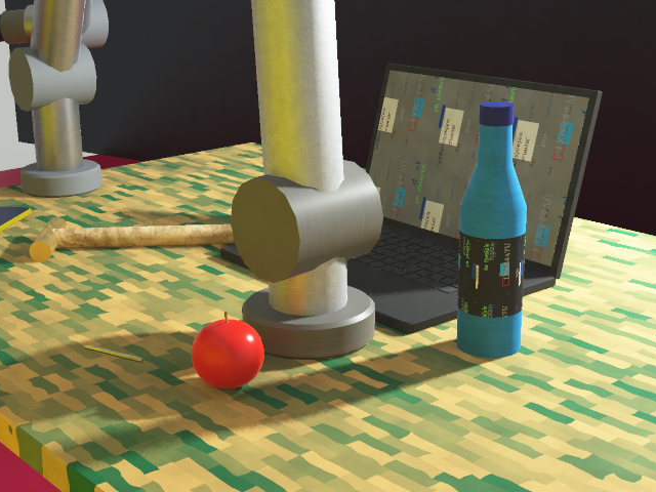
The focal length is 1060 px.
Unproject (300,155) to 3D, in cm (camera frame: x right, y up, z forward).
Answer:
(-2.4, 8.2, 95.6)

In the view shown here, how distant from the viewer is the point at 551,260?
1.175 metres

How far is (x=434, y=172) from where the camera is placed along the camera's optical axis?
4.323 feet

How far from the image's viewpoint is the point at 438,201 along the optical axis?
1309 mm

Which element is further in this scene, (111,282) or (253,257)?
(111,282)

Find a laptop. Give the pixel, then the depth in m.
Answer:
(439, 172), 1.311 m

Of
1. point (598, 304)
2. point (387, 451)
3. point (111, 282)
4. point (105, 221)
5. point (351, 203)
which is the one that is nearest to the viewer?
point (387, 451)

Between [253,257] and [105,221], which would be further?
[105,221]

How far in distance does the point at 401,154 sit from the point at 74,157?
535 millimetres

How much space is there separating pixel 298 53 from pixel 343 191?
0.135 m

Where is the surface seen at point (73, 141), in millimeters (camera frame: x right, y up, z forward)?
(-385, 157, 1594)

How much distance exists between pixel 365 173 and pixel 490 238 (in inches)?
5.47

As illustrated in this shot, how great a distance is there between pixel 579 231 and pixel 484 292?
0.453 m

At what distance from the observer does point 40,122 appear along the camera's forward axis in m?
1.575

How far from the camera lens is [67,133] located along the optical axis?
5.193ft

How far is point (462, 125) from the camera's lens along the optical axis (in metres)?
1.287

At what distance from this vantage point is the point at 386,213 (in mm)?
1376

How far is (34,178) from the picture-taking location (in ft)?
5.172

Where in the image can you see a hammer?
(125,237)
